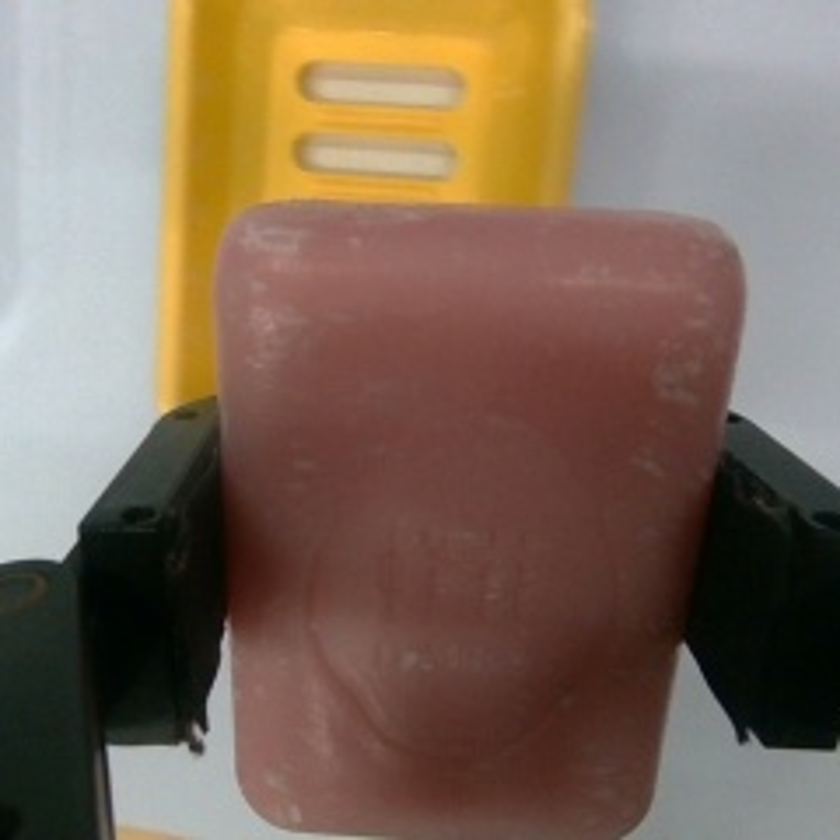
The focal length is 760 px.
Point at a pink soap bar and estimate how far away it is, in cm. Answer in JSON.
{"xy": [481, 351], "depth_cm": 6.8}
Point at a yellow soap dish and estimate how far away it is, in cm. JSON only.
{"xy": [351, 99], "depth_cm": 19.3}
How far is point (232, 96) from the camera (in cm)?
18.7
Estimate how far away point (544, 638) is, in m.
0.07
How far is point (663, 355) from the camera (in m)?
0.07
